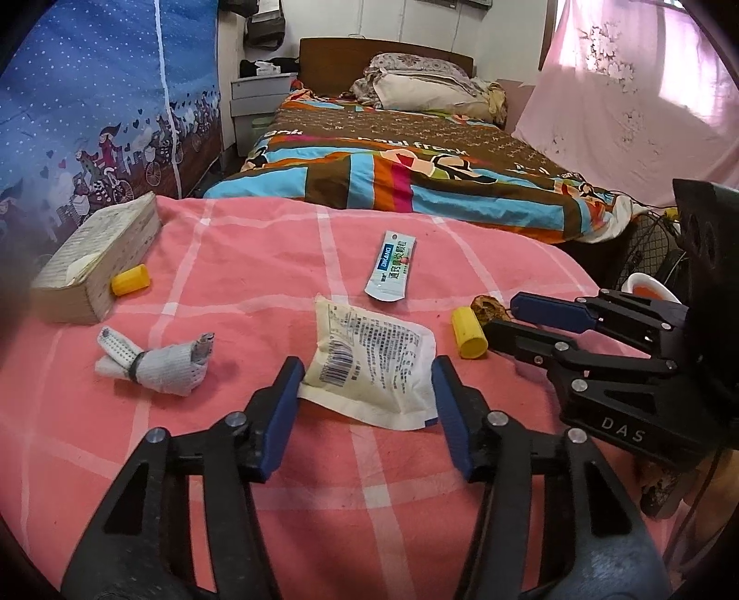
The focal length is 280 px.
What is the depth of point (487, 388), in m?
0.124
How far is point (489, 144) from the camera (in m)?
1.053
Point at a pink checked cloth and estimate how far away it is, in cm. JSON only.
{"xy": [316, 474], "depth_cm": 9.1}
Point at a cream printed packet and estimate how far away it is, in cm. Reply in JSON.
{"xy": [369, 364], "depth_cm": 12.0}
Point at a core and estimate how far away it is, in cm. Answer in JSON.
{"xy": [487, 305], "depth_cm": 16.2}
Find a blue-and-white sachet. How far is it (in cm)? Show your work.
Pixel: (391, 265)
Endpoints: (375, 263), (408, 271)
Size in pixels = sqrt((408 - 375)^2 + (271 - 263)^2) = 34 px
Physical size: about 2.2 cm
Distance = focal length * physical size / size in pixels = 280 * 2.2 / 34 = 18.1 cm
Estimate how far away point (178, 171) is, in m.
0.853
